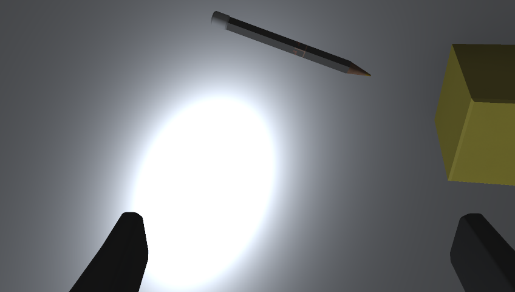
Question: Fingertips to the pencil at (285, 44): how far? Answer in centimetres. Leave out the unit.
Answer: 17.2

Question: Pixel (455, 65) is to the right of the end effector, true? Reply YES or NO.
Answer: YES

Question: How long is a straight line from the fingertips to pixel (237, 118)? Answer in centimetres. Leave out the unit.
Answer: 20.9

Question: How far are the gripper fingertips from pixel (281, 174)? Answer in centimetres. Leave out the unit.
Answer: 23.0

